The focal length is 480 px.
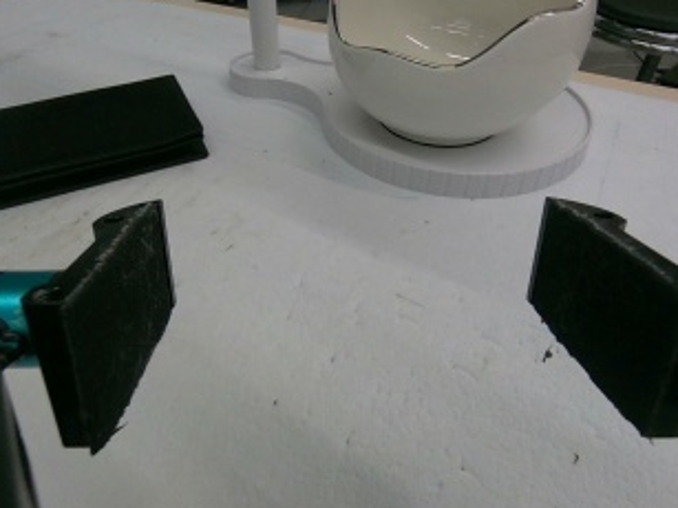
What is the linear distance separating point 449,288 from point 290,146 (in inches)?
5.62

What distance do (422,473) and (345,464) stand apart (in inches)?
0.97

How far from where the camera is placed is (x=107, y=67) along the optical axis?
0.394 meters

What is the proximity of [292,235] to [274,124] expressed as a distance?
11.5 centimetres

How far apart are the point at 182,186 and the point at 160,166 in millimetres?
24

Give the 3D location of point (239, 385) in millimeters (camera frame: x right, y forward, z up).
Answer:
(-37, 176, -49)

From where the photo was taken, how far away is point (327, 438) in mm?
162

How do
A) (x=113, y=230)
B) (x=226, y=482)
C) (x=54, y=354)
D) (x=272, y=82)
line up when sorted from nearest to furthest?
(x=54, y=354) < (x=113, y=230) < (x=226, y=482) < (x=272, y=82)

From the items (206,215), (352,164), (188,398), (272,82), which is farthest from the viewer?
(272,82)

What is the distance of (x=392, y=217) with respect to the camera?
249mm

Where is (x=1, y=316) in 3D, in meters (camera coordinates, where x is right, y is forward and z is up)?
(-0.056, 0.076, -0.010)

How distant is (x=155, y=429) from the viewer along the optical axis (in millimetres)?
163

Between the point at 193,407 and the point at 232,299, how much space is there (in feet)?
0.171

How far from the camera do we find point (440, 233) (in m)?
0.241

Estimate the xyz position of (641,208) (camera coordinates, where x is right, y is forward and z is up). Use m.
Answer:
(0.157, 0.256, 0.024)

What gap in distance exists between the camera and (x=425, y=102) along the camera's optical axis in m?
0.235

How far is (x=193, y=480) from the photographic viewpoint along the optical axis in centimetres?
15.1

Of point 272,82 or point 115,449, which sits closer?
point 115,449

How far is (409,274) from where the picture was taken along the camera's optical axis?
0.219 metres

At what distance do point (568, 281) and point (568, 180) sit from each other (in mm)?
198

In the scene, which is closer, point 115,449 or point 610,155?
point 115,449

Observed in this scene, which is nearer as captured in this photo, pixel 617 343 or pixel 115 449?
pixel 617 343

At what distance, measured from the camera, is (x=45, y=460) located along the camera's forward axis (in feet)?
0.505
